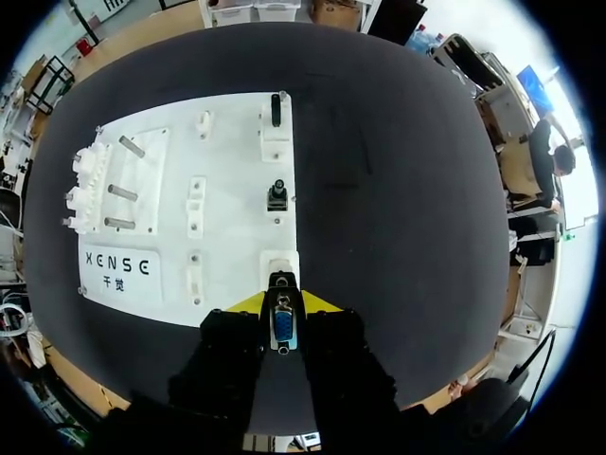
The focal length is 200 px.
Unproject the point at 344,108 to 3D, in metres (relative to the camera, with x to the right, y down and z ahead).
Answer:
(0.065, -0.139, 0.213)

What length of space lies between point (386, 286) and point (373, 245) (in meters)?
0.049

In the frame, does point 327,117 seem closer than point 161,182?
No

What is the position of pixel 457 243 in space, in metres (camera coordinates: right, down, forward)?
(0.233, 0.031, 0.208)

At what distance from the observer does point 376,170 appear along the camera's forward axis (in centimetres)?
20.6

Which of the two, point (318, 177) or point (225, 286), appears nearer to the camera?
point (225, 286)

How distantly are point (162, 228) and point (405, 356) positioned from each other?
0.324 metres

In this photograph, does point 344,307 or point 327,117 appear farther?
point 327,117

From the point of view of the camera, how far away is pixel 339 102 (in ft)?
0.700

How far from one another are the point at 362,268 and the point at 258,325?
0.138m

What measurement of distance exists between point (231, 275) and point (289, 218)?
0.074m

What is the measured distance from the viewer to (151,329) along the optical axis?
6.23 inches

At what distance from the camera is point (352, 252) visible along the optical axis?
19.3 cm

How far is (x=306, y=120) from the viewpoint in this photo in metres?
0.206

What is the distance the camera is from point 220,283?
17.0 cm

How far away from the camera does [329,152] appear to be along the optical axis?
0.203 meters

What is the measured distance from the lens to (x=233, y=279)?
0.172 m

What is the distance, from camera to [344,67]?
0.224 metres

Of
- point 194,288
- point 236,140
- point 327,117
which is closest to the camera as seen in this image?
point 194,288

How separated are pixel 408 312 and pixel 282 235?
0.176 m

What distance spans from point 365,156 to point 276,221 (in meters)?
0.123

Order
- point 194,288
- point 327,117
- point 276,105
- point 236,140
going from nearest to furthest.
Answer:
point 276,105, point 194,288, point 236,140, point 327,117

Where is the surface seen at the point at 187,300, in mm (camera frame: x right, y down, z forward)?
(-100, 76, 165)
